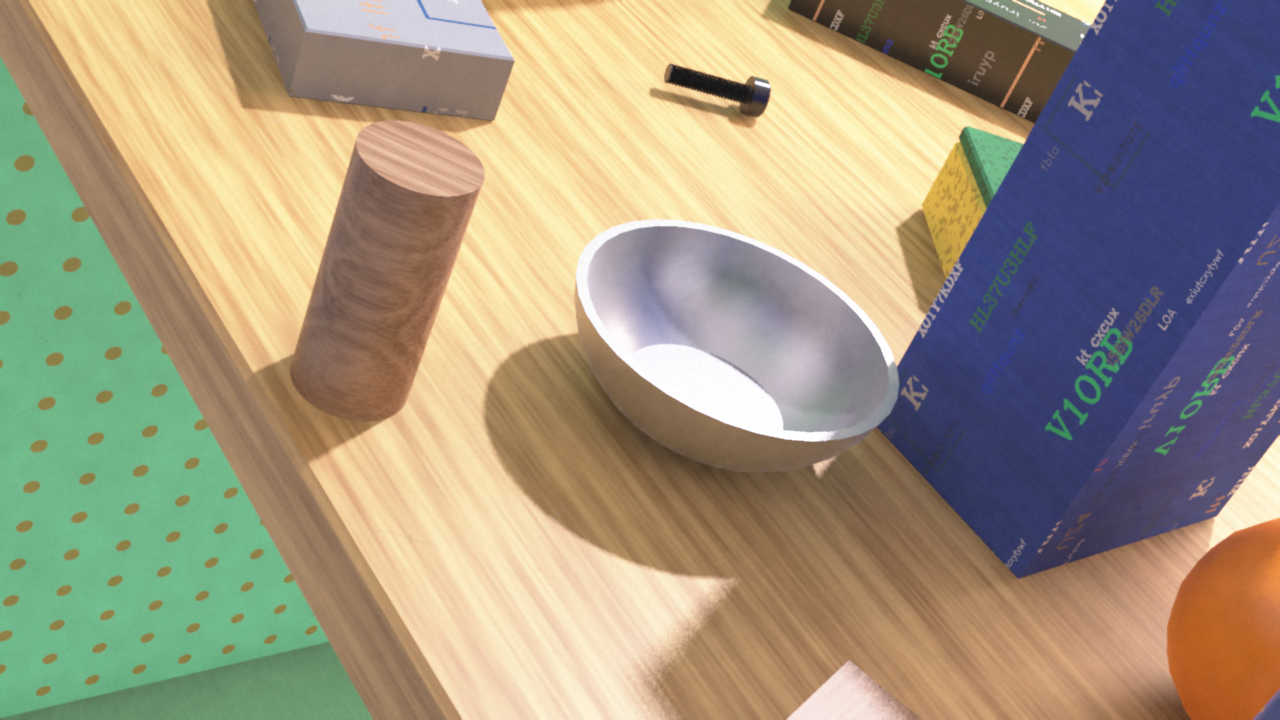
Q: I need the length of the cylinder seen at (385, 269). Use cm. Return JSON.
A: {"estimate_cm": 7.6}
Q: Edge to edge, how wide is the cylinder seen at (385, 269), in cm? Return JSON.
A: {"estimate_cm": 3.0}
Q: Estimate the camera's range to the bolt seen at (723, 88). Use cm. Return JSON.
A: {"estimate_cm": 61.2}
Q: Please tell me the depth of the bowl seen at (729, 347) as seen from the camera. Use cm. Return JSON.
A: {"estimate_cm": 47.5}
